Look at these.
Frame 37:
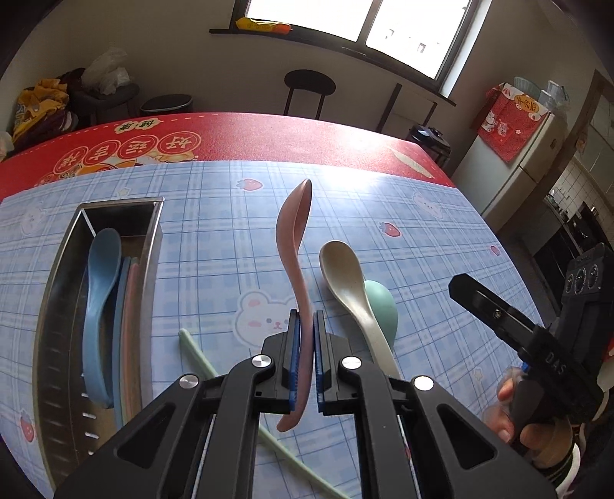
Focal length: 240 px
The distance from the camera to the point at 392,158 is forty-five centimetres.
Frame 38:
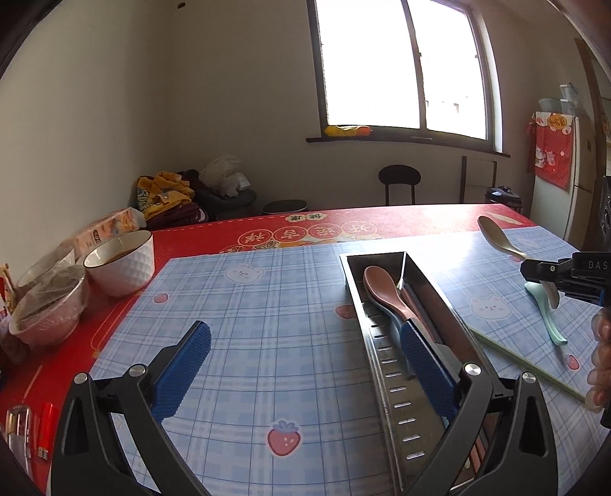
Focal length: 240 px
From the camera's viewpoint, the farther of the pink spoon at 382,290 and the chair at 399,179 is the chair.
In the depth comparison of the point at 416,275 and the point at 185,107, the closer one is the point at 416,275.
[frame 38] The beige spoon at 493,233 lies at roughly twenty-one centimetres from the camera.
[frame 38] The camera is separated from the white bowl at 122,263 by twenty-eight centimetres.
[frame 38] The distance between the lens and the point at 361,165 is one hundred twenty-three centimetres.
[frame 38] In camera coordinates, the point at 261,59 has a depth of ninety-five centimetres.
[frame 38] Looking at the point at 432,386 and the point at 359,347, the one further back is the point at 359,347.
